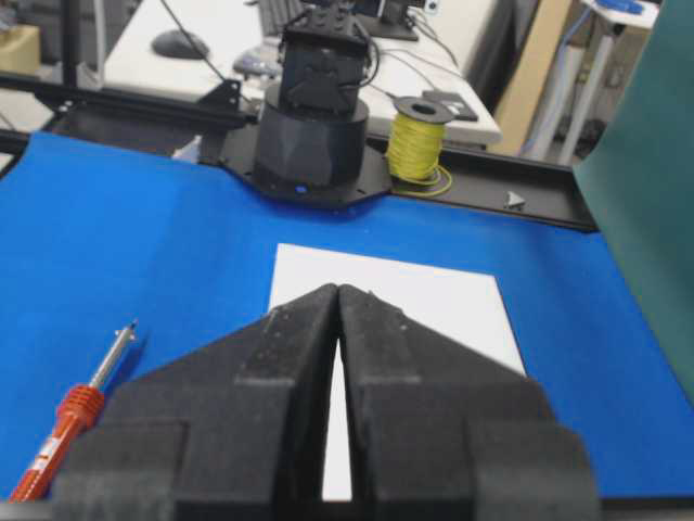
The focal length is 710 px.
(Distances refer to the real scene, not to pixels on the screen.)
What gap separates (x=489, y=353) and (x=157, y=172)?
0.417 metres

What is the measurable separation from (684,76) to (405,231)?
311 millimetres

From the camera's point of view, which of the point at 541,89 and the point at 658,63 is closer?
the point at 658,63

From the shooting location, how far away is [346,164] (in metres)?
0.790

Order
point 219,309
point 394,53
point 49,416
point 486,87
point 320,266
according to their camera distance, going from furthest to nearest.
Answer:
point 486,87, point 394,53, point 320,266, point 219,309, point 49,416

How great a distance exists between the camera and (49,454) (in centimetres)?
42.5

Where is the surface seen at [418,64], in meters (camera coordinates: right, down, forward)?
(0.151, -0.412, 1.410)

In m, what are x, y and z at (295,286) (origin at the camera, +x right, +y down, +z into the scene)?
(-0.043, 0.014, 0.642)

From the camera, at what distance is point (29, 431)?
1.495 feet

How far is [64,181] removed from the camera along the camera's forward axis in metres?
0.729

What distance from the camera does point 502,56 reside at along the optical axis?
7.030 ft

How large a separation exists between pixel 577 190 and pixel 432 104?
24.4cm

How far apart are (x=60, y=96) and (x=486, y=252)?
1.960ft

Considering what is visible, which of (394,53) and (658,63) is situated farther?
(394,53)

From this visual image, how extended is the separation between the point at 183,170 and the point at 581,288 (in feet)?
1.488

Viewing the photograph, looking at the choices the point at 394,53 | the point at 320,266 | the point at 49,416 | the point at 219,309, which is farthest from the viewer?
the point at 394,53

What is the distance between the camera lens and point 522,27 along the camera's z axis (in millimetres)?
2117

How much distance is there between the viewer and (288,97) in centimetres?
74.7

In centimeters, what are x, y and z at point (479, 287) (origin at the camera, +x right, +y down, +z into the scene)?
(13.6, 1.6, 69.9)

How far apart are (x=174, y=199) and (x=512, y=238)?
0.378 meters

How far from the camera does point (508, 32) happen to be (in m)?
2.111

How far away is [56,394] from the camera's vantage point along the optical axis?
19.15 inches
